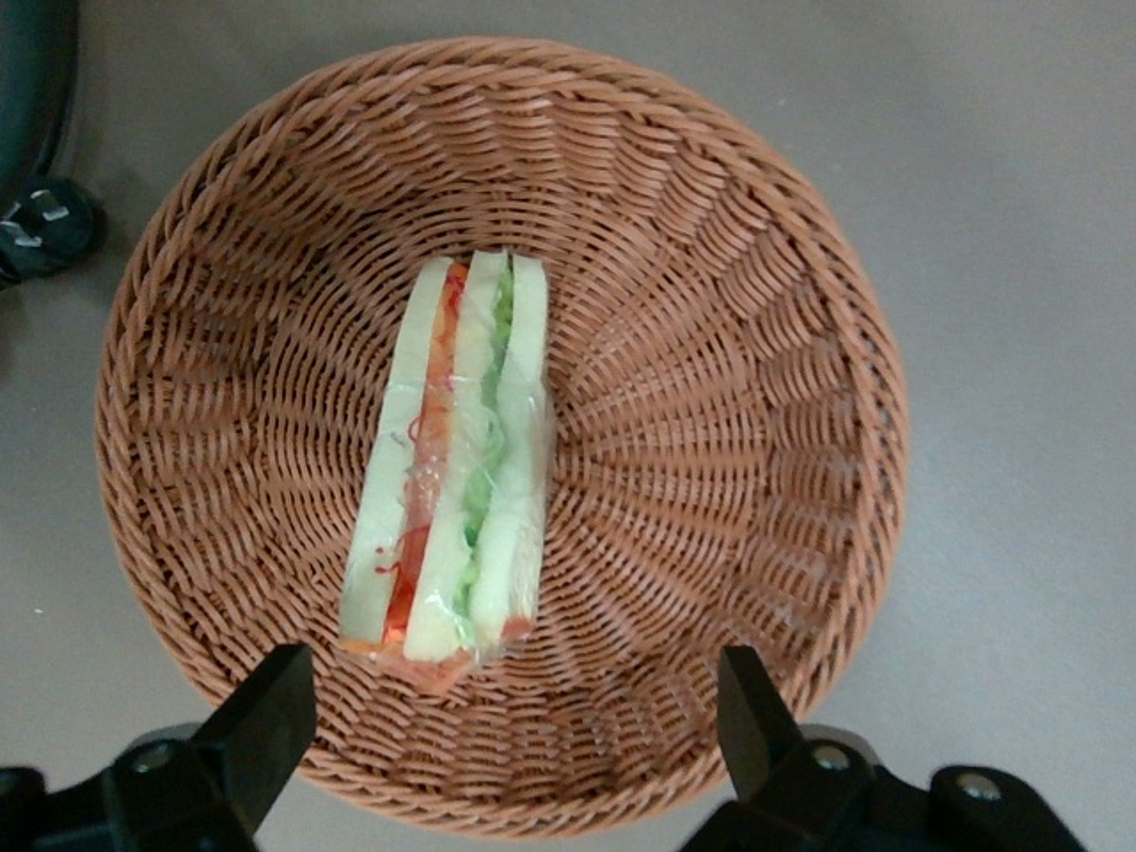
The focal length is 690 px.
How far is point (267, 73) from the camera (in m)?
0.280
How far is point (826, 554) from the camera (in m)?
0.249
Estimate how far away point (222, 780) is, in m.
0.111
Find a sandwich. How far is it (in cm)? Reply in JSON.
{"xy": [460, 480], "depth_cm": 19.9}
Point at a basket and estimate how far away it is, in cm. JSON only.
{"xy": [781, 409], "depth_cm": 26.7}
